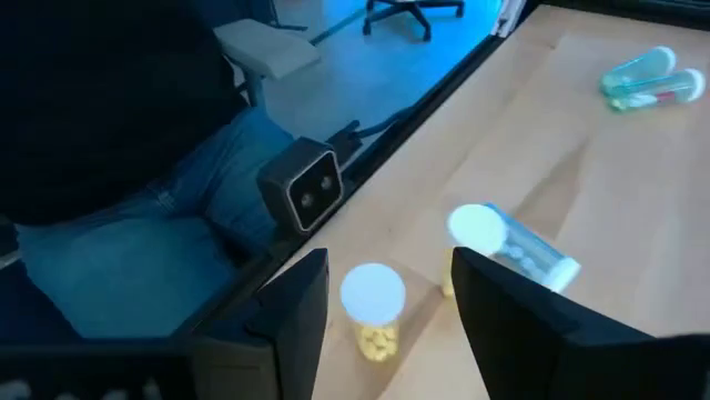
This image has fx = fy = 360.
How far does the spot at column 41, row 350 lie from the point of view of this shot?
Approximately 3 cm
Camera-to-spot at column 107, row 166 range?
Approximately 39 cm
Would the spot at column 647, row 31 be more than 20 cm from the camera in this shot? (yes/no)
Yes
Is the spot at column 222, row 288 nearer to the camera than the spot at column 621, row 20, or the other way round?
The spot at column 222, row 288
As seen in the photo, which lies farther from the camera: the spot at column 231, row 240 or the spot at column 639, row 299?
The spot at column 231, row 240
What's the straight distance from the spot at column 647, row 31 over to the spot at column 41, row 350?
Approximately 54 cm
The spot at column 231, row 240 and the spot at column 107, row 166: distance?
Approximately 16 cm
